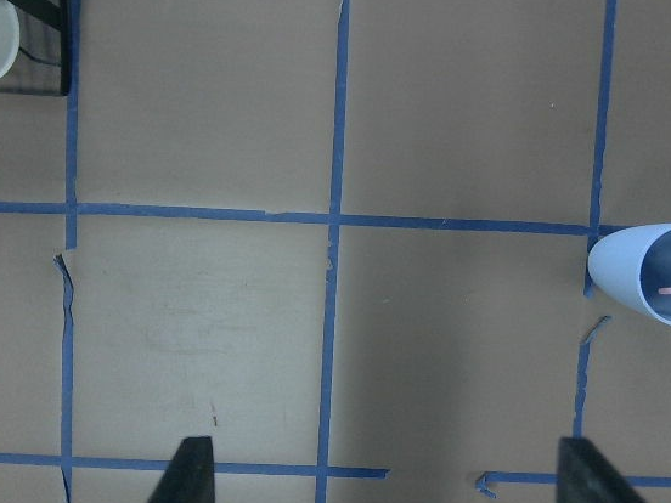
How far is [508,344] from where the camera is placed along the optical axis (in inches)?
20.84

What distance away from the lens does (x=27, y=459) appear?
1.744ft

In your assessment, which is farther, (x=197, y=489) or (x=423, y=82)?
(x=423, y=82)

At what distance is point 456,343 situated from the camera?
52.9 cm

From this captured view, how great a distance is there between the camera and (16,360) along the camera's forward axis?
52.5 cm

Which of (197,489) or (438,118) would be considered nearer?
(197,489)

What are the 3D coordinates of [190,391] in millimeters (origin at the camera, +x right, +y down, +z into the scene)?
(-136, 132, 529)

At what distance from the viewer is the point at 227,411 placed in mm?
531

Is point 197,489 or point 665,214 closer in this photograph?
point 197,489

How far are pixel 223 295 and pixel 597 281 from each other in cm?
34.1

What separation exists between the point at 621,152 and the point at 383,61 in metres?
0.235

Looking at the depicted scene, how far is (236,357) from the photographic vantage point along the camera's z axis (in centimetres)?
52.8

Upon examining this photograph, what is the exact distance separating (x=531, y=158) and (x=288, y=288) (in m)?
0.254

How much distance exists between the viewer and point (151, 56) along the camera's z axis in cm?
50.8

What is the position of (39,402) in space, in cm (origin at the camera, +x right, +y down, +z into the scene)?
(-27.7, 14.2, 52.8)

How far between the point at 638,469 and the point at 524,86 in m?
0.379

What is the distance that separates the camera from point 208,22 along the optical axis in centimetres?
50.6

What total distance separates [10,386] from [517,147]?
1.706 ft

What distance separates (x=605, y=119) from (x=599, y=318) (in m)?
0.185

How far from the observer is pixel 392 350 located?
1.735 ft

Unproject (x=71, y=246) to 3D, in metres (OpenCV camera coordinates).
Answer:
(-0.243, -0.005, 0.519)
